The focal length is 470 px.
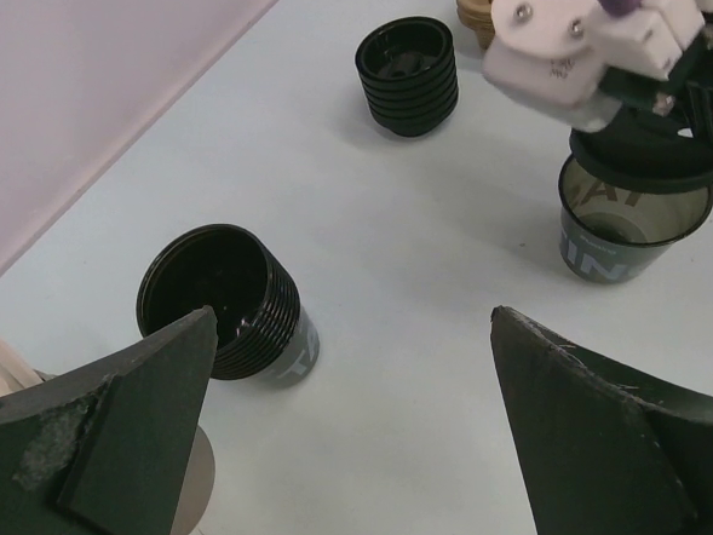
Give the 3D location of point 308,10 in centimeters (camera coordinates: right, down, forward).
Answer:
(-6.3, -33.6, 61.2)

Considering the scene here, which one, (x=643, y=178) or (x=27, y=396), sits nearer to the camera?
(x=27, y=396)

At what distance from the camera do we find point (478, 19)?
45.6cm

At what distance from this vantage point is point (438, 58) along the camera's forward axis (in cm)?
41.0

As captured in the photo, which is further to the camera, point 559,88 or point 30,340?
point 30,340

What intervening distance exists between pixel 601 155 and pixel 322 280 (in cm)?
24.4

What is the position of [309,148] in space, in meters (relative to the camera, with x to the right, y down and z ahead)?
(-0.050, -0.127, 0.502)

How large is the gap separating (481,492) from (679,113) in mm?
262

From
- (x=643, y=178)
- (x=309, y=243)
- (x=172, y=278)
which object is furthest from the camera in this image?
(x=309, y=243)

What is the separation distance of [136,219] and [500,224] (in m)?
0.381

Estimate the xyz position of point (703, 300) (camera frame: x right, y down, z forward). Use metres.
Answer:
(0.257, 0.025, 0.346)

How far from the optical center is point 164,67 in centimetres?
57.9

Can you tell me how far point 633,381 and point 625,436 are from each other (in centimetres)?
1.6

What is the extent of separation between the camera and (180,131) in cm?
56.2

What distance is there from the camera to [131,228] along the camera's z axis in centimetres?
51.1

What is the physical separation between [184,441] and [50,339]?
1.421 ft

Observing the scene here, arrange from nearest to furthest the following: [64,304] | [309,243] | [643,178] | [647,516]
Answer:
1. [647,516]
2. [643,178]
3. [309,243]
4. [64,304]

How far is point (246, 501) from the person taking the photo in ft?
1.170

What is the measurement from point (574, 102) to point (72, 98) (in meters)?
0.554

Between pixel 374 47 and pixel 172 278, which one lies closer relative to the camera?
pixel 172 278

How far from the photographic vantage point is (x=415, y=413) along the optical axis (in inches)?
14.07

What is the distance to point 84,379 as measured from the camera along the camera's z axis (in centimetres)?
9.2

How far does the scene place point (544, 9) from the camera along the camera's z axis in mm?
140
